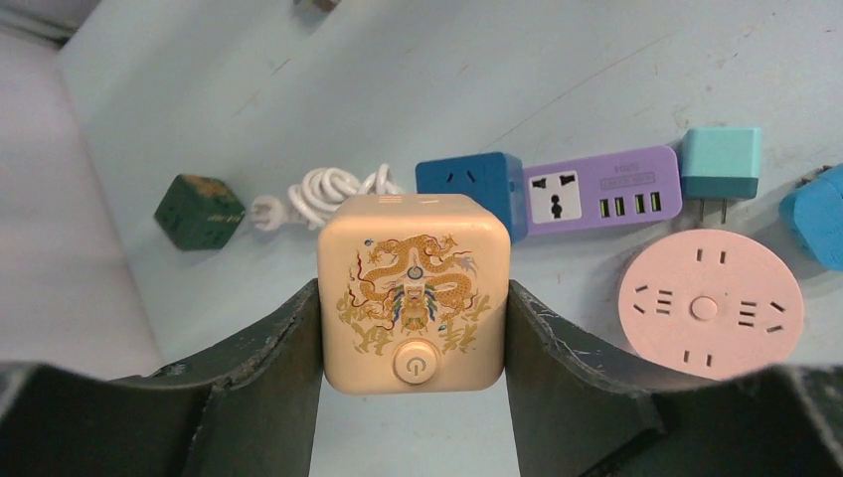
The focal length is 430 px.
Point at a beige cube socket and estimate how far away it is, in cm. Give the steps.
Pixel: (414, 247)
Endpoints: (320, 294), (506, 294)
Size in the image = 506 - 320 = 186 px
Actual size ≈ 5.4 cm
Depth = focal length * actual size / size in the image = 430 * 5.4 / 186 = 12.5 cm
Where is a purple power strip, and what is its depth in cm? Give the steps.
Pixel: (612, 189)
Endpoints: (597, 156), (606, 226)
Size in the image = sqrt((606 - 597)^2 + (226 - 156)^2) = 71 px
Actual size ≈ 4.8 cm
Depth = focal length * actual size / size in the image = 430 * 4.8 / 71 = 29.1 cm
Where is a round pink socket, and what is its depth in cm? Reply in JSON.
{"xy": [710, 297], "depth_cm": 26.7}
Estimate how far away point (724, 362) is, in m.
0.264
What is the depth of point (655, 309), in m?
0.279
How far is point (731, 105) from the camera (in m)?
0.284
